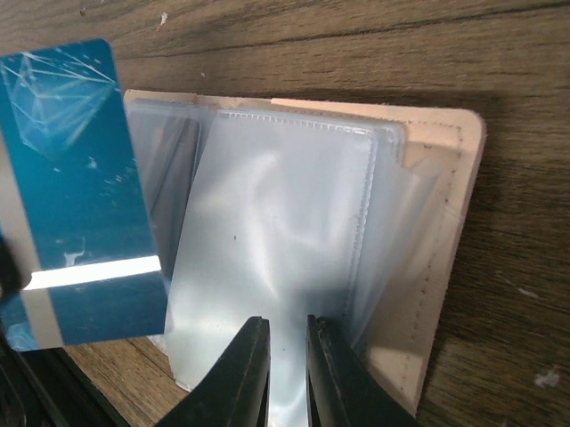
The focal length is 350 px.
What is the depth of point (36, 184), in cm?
9.8
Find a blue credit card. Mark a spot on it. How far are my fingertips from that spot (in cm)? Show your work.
Where the fingertips would meet: pixel (289, 338), depth ≈ 9.5 cm
Blue credit card: pixel (76, 227), depth ≈ 10.0 cm
Forward = object depth − fingertip depth = 10.0 − 9.5 = 0.5 cm
Right of the fingertips ≈ -6.2 cm
Down from the fingertips ≈ -3.0 cm
Straight-line distance = √(forward² + right² + down²) = √(0.5² + (-6.2)² + (-3.0)²) = 6.9 cm
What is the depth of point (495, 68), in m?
0.075
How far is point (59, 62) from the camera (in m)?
0.092
